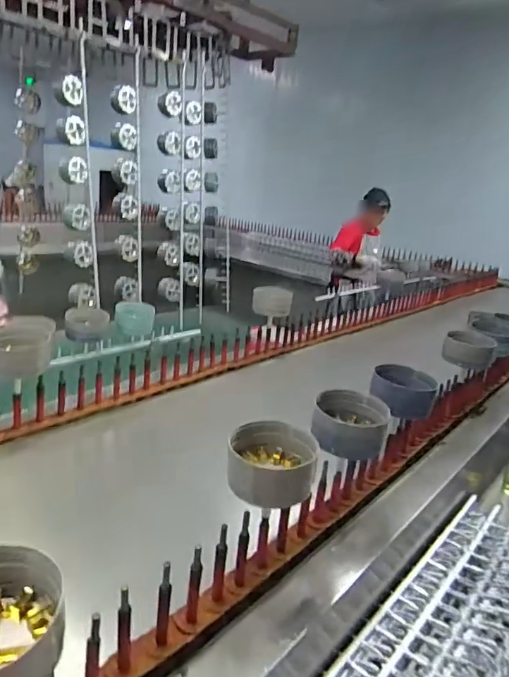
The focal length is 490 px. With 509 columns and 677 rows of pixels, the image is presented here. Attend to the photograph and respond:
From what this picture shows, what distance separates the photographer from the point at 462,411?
4.745 ft

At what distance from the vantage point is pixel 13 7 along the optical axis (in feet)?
6.66

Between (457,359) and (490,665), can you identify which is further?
(457,359)

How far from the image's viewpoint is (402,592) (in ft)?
3.30

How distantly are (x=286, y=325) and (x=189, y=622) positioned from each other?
1246 mm

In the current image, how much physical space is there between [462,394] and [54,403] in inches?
44.62

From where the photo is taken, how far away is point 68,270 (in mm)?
2592

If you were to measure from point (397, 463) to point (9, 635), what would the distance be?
2.915 feet

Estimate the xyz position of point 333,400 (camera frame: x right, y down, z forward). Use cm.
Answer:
(15.8, 12.3, 97.9)

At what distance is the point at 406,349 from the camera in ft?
5.56

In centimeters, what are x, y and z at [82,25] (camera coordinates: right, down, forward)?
(-82.5, -150.0, 226.3)

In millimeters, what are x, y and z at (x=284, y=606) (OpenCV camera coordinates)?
(49, 435, 815)

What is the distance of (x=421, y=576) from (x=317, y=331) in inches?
45.85

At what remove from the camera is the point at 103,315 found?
1.63 meters

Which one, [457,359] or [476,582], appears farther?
[457,359]

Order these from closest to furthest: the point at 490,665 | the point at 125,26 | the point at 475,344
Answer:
the point at 490,665
the point at 475,344
the point at 125,26

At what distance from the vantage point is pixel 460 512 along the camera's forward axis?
128.4cm

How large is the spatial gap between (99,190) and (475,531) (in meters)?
2.40

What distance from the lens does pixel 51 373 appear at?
1.17 m

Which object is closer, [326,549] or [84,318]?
[326,549]

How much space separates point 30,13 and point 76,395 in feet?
6.05

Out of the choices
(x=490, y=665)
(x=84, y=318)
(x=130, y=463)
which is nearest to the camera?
(x=490, y=665)

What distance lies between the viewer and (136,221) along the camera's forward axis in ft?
8.77
